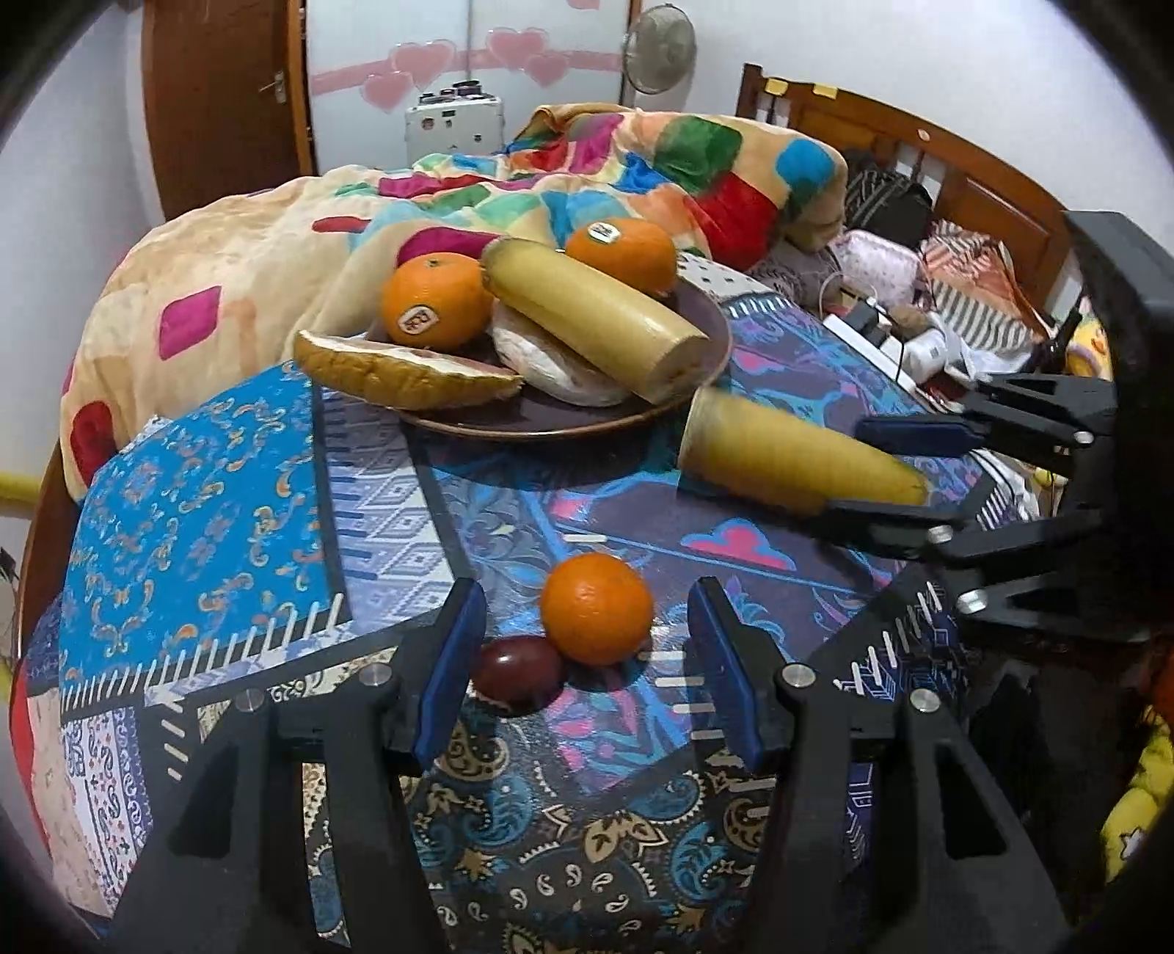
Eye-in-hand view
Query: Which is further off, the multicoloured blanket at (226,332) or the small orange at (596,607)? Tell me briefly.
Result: the multicoloured blanket
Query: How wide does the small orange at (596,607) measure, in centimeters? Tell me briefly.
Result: Somewhere near 3.1 cm.
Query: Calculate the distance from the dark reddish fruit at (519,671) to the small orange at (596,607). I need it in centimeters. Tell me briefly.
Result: Estimated: 2.8 cm.
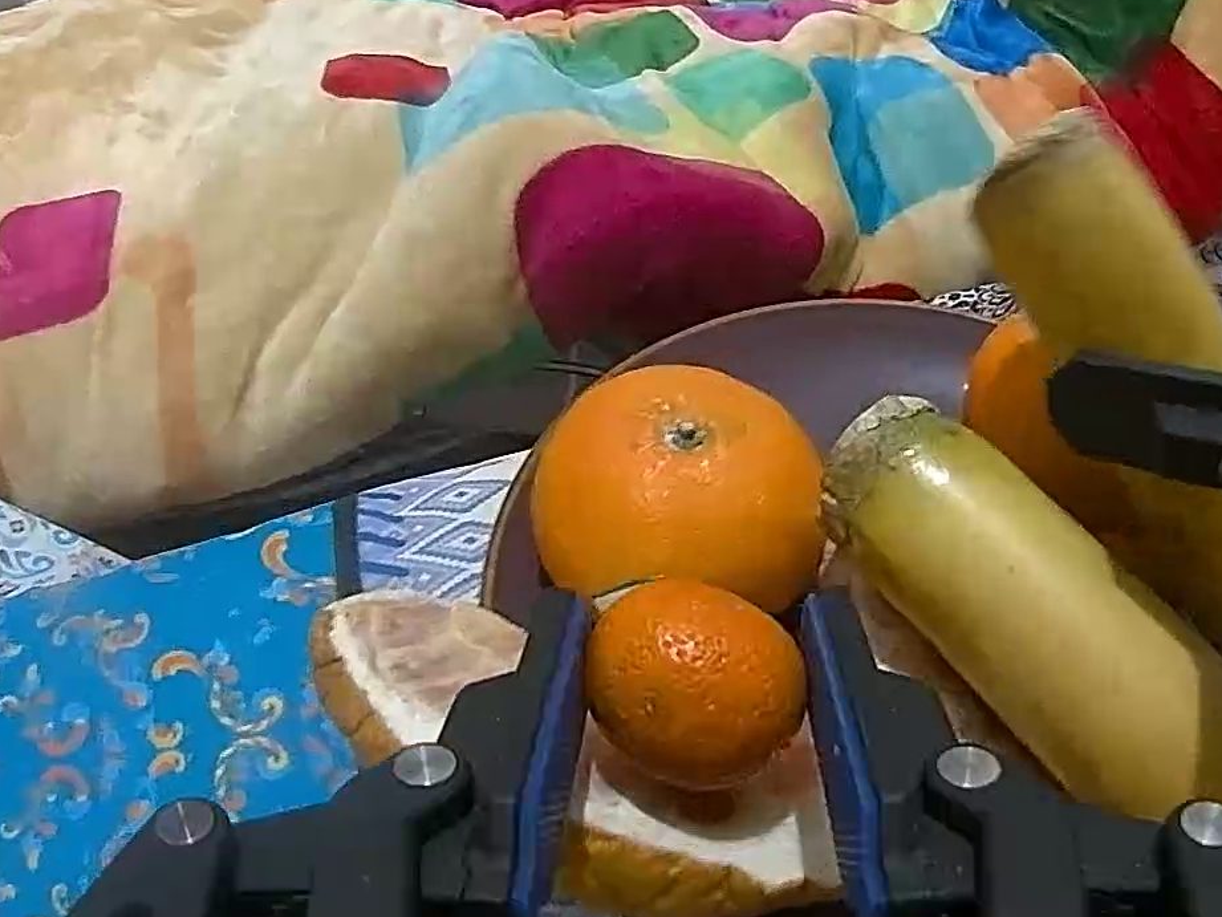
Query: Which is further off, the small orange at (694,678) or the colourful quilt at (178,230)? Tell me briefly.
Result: the colourful quilt
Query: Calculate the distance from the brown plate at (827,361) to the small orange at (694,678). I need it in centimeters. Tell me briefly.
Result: Estimated: 14.2 cm.
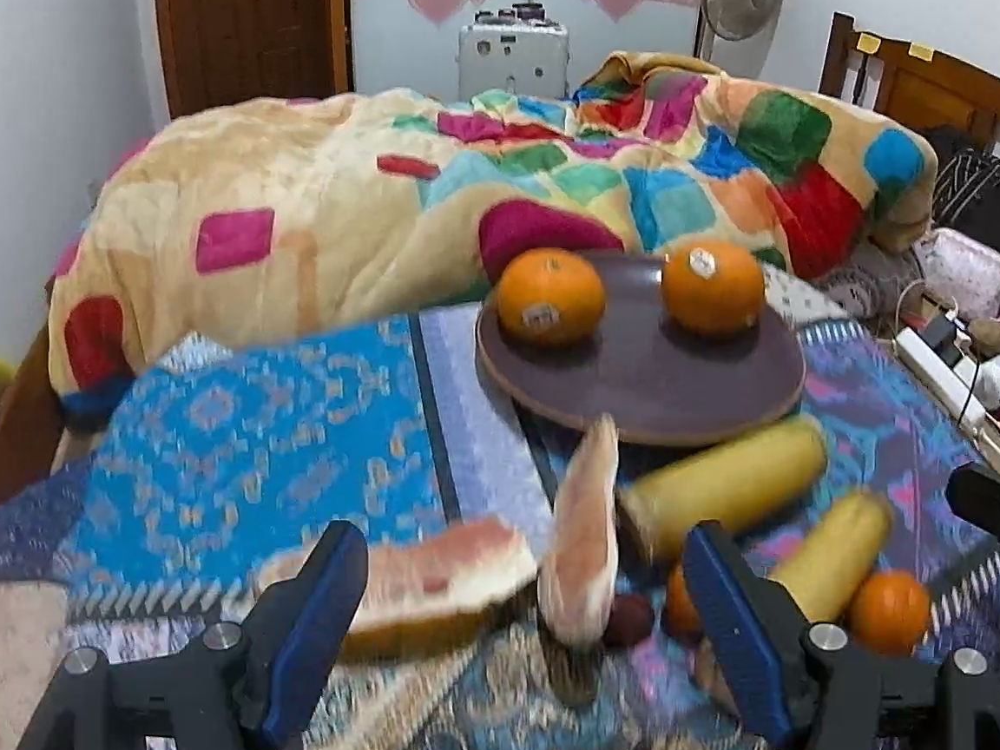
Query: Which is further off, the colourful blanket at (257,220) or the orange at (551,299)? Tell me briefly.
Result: the colourful blanket
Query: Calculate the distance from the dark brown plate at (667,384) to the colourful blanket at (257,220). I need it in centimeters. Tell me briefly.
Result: Estimated: 45.4 cm.
